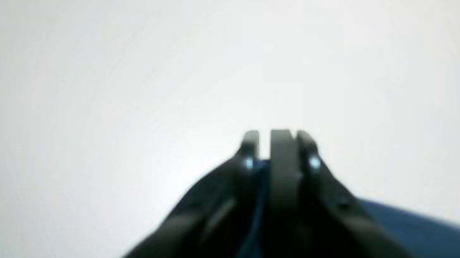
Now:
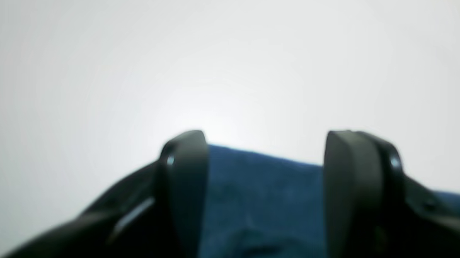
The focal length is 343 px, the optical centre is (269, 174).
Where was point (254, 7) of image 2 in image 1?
[254, 106]
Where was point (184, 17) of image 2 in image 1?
[171, 125]
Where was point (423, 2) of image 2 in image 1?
[450, 85]
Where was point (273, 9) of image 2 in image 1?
[276, 107]
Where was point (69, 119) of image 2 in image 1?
out of view
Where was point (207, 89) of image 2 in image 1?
hidden
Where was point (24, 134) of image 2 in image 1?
out of view
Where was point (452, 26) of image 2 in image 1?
out of view
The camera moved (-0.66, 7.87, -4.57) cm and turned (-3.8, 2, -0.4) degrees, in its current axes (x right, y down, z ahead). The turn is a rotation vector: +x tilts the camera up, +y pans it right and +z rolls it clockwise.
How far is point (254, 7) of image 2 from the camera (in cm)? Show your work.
Match in image 1: (254, 106)
Lens distortion: small
Without the rotation = (254, 106) rotated by (3.8, -2, 0.4) degrees = (242, 82)
Parallax in y = 82 - 7 = 75 px
Pixels from centre = 82 - 174 = -92 px
Depth = (focal length * move down - pixels from centre * move ahead) / parallax = (343 * 7.87 - (-92) * (-4.57)) / 75 = (2699.41 - 420.44) / 75 = 2278.97 / 75 = 30.4 cm
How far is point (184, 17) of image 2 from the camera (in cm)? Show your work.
Match in image 1: (171, 125)
Lens distortion: small
Without the rotation = (171, 125) rotated by (3.8, -2, 0.4) degrees = (157, 100)
Parallax in y = 100 - 17 = 83 px
Pixels from centre = 100 - 174 = -74 px
Depth = (focal length * move down - pixels from centre * move ahead) / parallax = (343 * 7.87 - (-74) * (-4.57)) / 83 = (2699.41 - 338.18) / 83 = 2361.23 / 83 = 28.4 cm
